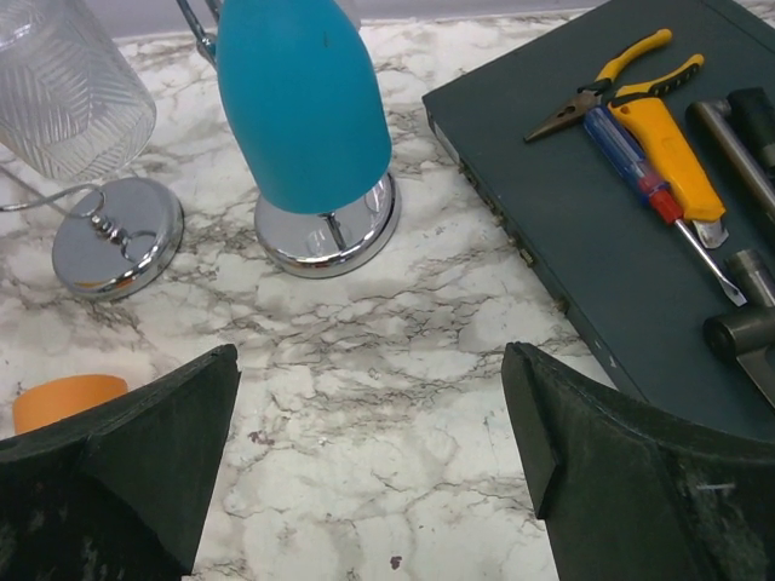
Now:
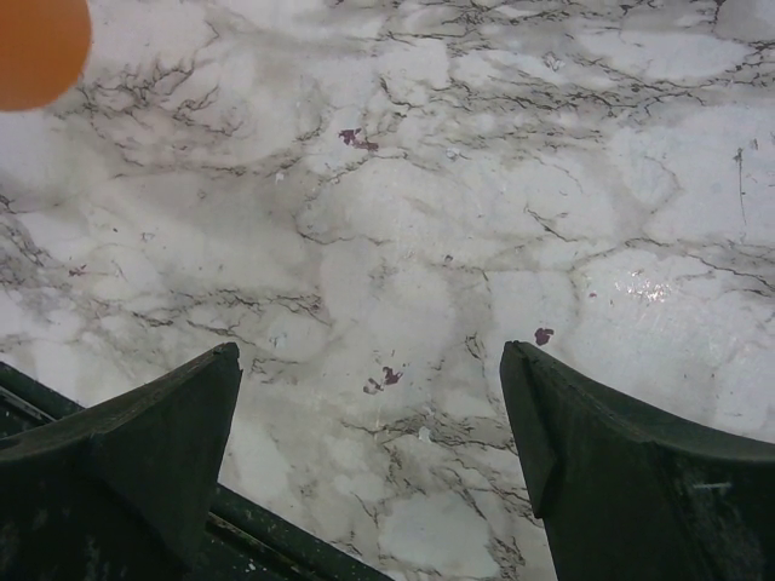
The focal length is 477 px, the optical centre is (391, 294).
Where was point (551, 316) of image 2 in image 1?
[398, 546]
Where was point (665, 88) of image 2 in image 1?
[439, 384]
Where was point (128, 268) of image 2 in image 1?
hidden
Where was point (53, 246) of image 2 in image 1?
hidden
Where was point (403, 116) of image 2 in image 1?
[288, 419]
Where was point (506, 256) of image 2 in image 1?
[364, 507]
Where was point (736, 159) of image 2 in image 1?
[485, 423]
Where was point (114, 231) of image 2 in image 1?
hidden
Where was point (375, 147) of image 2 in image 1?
[273, 442]
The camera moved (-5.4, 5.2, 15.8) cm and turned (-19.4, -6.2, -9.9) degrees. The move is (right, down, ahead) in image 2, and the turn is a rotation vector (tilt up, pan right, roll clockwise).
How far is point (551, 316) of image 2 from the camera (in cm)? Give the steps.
Match in image 1: (398, 546)
Lens distortion: small
Without the rotation = (398, 546) rotated by (19.4, 6.2, 9.9) degrees = (421, 368)
Shift in x = 421 − 551 = -130 px
Pixels from centre = 421 − 391 = 30 px
Depth = (focal length × move right − pixels from centre × move ahead) / shift = (477 × (-5.4) − 30 × 15.8) / (-130) = (-2575.8 − 474) / (-130) = -3049.8 / (-130) = 23.5 cm
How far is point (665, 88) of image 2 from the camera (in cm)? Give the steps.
Match in image 1: (439, 384)
Lens distortion: small
Without the rotation = (439, 384) rotated by (19.4, 6.2, 9.9) degrees = (489, 233)
Shift in x = 489 − 665 = -176 px
Pixels from centre = 489 − 391 = 98 px
Depth = (focal length × move right − pixels from centre × move ahead) / shift = (477 × (-5.4) − 98 × 15.8) / (-176) = (-2575.8 − 1548.4) / (-176) = -4124.2 / (-176) = 23.4 cm
